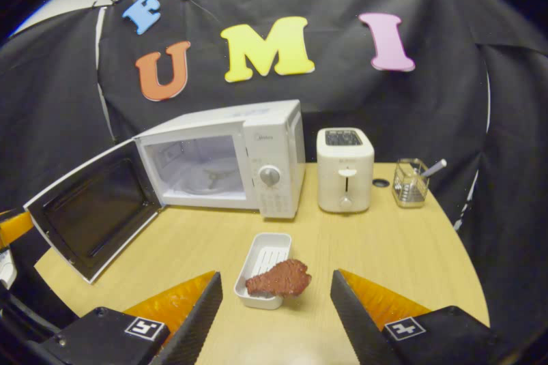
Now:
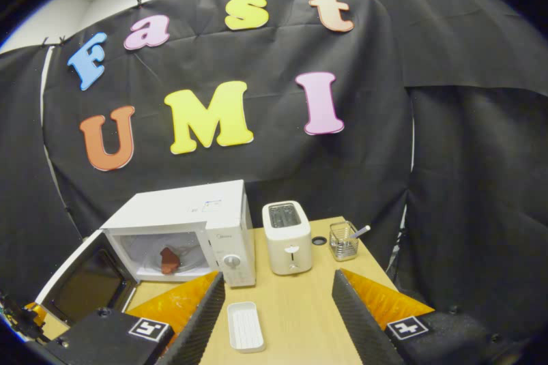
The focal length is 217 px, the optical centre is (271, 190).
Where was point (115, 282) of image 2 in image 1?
[135, 204]
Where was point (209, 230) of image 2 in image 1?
[247, 130]
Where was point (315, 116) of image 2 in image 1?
[383, 52]
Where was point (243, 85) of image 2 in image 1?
[303, 20]
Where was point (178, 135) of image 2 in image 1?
[233, 64]
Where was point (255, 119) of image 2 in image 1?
[316, 51]
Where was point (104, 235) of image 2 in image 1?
[134, 145]
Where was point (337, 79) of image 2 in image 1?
[403, 23]
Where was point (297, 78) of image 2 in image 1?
[361, 16]
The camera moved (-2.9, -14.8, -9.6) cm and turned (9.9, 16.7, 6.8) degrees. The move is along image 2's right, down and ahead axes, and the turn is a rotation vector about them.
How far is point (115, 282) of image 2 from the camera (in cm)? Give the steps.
In image 1: (135, 204)
Lens distortion: too large to triangulate
Estimated depth ≈ 45.6 cm
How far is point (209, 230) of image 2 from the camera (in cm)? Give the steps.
In image 1: (247, 130)
Lens distortion: too large to triangulate
Estimated depth ≈ 46.6 cm
